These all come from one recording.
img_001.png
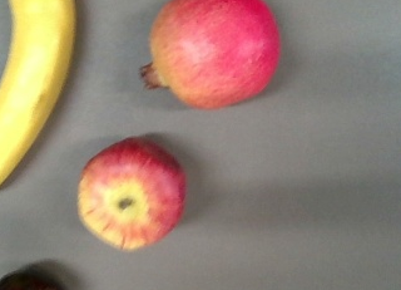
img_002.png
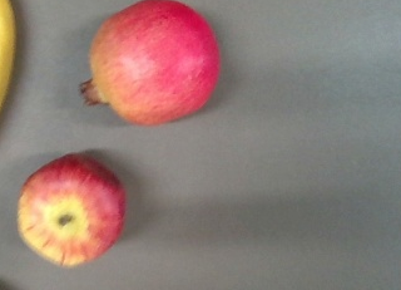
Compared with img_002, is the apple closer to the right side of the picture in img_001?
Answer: yes
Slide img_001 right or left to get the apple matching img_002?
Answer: left
